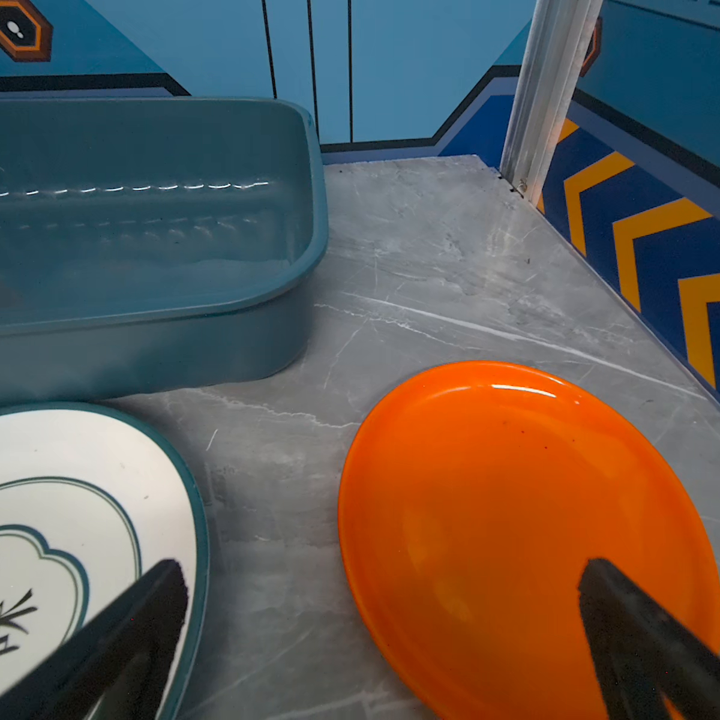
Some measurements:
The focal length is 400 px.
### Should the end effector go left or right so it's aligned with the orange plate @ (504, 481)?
right

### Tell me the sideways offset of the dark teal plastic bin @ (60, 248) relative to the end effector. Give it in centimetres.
left by 23.2 centimetres

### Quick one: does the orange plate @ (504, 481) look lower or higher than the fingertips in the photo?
higher

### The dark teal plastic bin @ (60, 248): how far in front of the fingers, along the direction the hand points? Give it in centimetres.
around 23.6 centimetres

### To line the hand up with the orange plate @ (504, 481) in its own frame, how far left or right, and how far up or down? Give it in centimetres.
right by 6.0 centimetres and down by 5.0 centimetres

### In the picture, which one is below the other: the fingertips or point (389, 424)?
the fingertips

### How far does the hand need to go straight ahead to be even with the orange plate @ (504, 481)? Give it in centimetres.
around 8.1 centimetres

